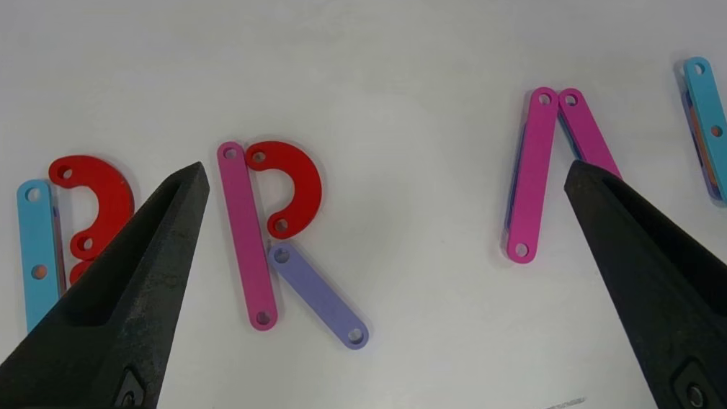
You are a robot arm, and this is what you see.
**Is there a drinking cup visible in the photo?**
No, there is no drinking cup visible in the photo.

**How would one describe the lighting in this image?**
Fairly even, with soft shadows

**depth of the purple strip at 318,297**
30.7 cm

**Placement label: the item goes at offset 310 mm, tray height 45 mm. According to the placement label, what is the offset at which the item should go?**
310 mm

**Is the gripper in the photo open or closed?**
The gripper is open, with its two jaws set wide apart.

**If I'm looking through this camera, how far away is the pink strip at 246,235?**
31.1 cm

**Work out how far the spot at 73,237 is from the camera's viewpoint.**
29.9 cm

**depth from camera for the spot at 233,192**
31.7 cm

